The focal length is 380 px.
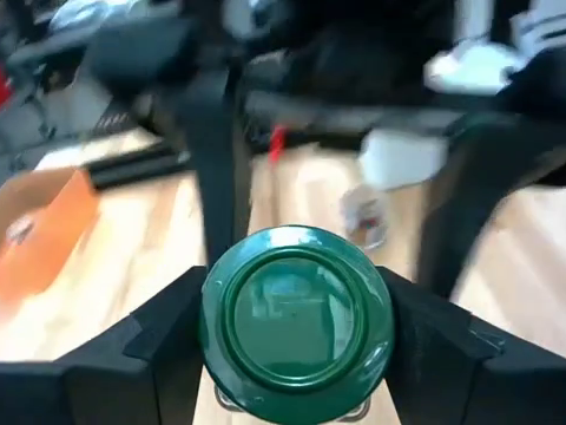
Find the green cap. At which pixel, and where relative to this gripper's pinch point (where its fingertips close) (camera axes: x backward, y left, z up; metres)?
(217, 325), offset (0.022, 0.017, -0.006)

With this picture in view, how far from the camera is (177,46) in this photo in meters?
0.13

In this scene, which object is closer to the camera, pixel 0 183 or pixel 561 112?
pixel 561 112

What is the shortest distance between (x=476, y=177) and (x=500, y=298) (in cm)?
24.9

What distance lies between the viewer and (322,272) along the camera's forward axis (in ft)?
0.30

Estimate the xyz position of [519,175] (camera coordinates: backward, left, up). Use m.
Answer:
(-0.122, -0.072, 0.011)

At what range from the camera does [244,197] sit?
0.15 metres

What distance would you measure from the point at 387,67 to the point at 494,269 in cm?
27.9

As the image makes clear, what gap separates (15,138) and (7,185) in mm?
3245

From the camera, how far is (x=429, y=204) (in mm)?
144

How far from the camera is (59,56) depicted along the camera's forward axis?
0.83 m

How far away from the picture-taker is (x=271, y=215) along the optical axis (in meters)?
0.46

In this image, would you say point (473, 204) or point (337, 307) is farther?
point (473, 204)

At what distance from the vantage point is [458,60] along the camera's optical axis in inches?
20.46

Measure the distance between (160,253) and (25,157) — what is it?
3.23 m

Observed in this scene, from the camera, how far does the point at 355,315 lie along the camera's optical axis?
0.287ft

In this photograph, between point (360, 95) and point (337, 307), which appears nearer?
point (337, 307)

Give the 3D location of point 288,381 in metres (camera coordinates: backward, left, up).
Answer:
(-0.082, -0.001, -0.036)
